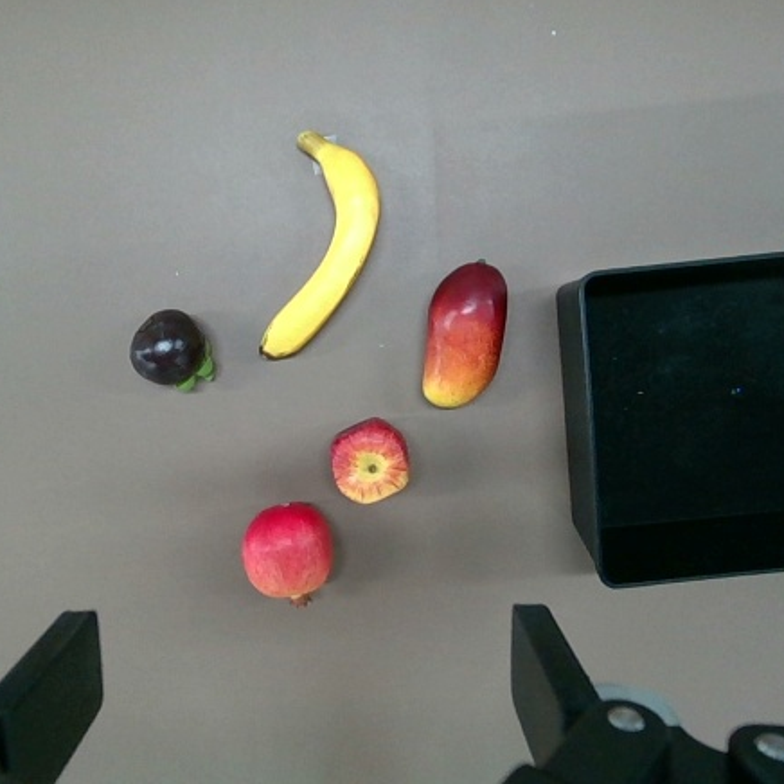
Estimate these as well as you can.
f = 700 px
lateral move to align with the apple located at x=369, y=463: Right by 0.9 inches.
jaw tips to the apple located at x=369, y=463 forward along the gripper's pointing direction: 15.4 inches.
fingertip-to-banana located at x=351, y=243 displacement: Right by 0.3 inches, then up by 4.8 inches, then forward by 16.2 inches.
